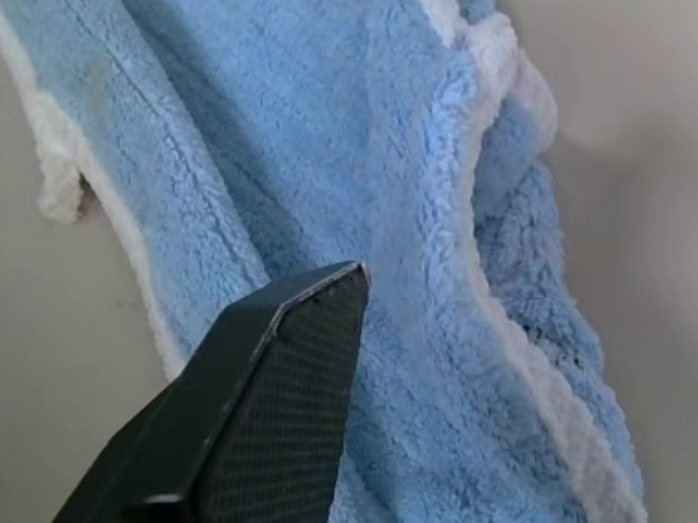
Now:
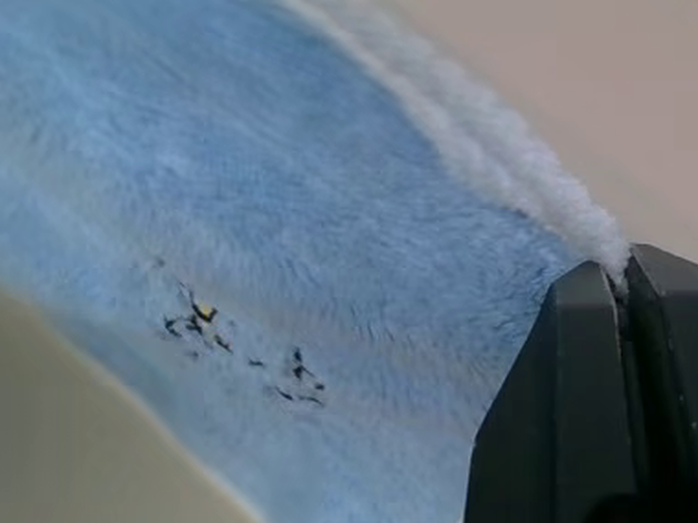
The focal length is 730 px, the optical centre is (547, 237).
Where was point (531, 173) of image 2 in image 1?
moved
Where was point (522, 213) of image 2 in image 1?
moved
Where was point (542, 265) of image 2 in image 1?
moved
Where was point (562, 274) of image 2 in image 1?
moved
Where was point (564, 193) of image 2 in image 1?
moved
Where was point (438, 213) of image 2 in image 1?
moved
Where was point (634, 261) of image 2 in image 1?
on the gripper
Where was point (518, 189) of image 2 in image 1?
moved
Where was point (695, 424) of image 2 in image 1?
on the gripper
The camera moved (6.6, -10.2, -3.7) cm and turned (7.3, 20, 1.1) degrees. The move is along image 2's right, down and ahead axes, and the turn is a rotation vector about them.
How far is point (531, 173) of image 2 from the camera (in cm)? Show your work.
Same point in image 1: it moved, so can't triangulate
Depth by eye ~ 9.9 cm
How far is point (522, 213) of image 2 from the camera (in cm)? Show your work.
Same point in image 1: it moved, so can't triangulate
Depth by eye ~ 9.7 cm
